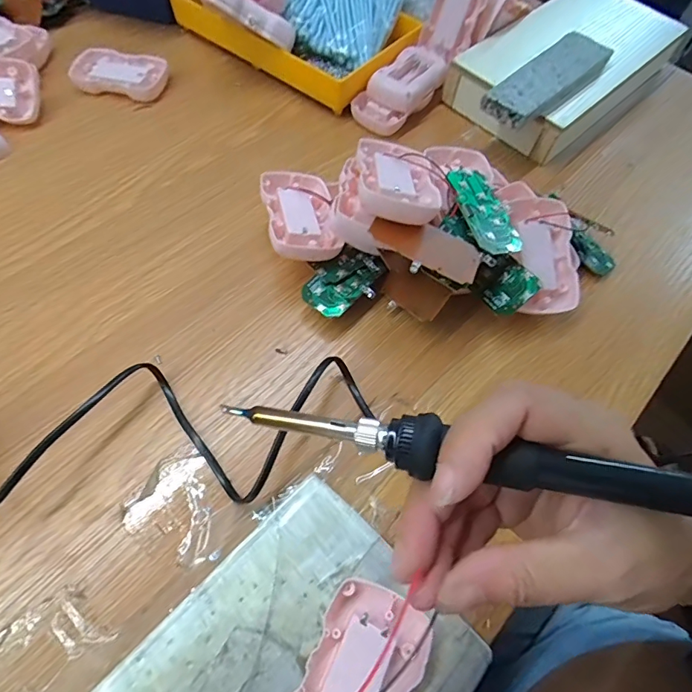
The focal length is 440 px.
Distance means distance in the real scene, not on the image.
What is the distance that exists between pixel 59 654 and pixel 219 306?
0.226 m

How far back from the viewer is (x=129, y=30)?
49.7 cm

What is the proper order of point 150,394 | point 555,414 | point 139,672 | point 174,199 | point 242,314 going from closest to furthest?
point 555,414, point 139,672, point 150,394, point 242,314, point 174,199

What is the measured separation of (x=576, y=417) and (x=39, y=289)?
374 mm

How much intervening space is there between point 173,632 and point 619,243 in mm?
437

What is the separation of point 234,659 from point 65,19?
2.123ft

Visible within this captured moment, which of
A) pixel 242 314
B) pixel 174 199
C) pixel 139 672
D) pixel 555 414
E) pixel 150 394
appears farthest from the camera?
pixel 174 199

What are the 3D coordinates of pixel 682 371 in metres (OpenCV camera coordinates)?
(0.831, 0.063, 1.092)

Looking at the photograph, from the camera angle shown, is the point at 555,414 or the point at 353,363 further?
the point at 353,363

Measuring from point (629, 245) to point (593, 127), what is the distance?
14.4cm

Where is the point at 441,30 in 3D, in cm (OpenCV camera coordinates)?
(9.9, -32.5, 45.7)

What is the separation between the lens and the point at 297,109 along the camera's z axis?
45.9cm

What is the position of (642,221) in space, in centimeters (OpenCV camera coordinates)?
(27.1, -11.4, 40.5)

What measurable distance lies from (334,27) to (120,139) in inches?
9.45

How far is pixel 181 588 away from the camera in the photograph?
0.247 m

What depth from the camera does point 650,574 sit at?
143mm

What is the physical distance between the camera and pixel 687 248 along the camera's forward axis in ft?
1.316

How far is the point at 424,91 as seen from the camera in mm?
441

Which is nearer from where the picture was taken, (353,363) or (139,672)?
(139,672)

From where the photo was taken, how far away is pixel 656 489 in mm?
139

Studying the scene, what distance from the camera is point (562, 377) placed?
337 millimetres

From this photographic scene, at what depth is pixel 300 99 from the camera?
465mm

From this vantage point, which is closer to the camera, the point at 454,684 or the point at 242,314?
the point at 454,684
